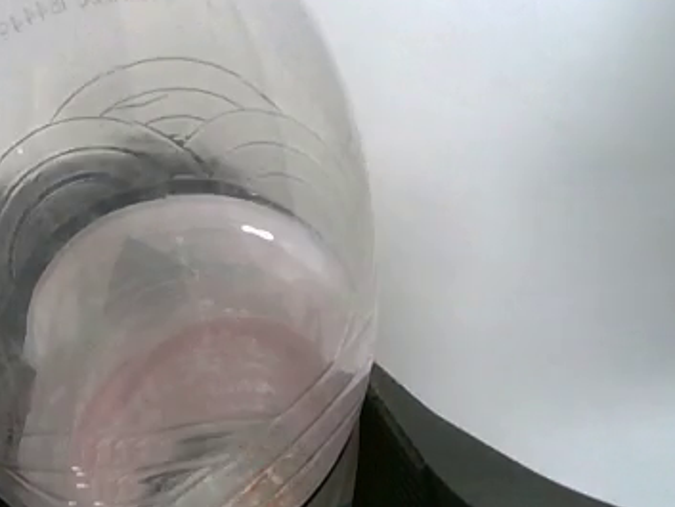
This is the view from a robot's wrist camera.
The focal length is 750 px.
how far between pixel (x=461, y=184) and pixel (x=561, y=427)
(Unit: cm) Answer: Measured in 3D, the distance from pixel (x=461, y=184) to pixel (x=561, y=427) is 13.8 cm.
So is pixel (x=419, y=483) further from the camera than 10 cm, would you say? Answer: No.
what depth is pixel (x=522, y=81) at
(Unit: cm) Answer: Pixel (x=522, y=81) sits 33.8 cm from the camera.
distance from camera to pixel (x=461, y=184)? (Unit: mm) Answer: Seen from the camera, pixel (x=461, y=184) lies at a depth of 374 mm.
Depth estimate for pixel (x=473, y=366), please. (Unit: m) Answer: The camera is separated from pixel (x=473, y=366) by 0.416 m.
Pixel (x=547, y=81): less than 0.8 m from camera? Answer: Yes.
